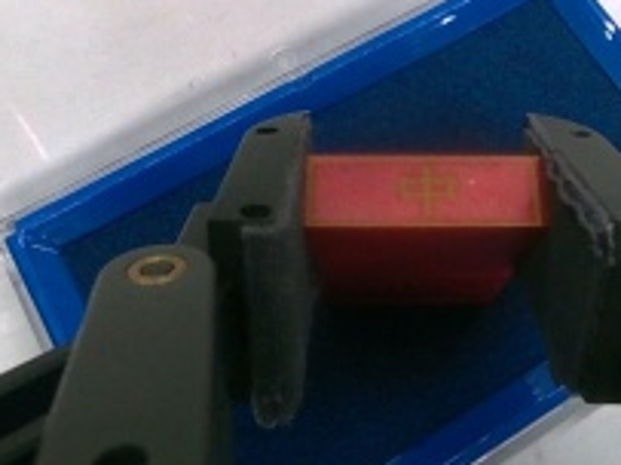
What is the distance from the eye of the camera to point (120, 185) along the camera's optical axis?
133 mm

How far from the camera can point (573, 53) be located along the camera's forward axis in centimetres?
13.8

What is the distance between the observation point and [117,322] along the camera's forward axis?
0.226 feet

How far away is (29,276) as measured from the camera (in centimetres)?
12.9

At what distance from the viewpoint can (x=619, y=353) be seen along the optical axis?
0.081 m

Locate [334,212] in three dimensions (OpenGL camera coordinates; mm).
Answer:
(4, 3, -94)

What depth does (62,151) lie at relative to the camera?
0.513ft

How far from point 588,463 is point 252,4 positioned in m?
0.129

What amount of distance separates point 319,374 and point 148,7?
10.2 centimetres

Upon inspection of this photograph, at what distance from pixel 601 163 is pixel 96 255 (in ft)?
0.307

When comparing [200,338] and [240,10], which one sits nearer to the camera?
[200,338]

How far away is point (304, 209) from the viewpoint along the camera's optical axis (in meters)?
0.094

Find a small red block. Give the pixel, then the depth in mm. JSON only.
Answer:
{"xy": [423, 224], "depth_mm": 93}

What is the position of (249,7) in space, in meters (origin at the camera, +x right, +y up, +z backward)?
(-0.015, 0.056, -0.165)

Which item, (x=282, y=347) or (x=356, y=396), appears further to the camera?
(x=356, y=396)

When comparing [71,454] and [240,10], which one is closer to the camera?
[71,454]

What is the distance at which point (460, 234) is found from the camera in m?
0.095
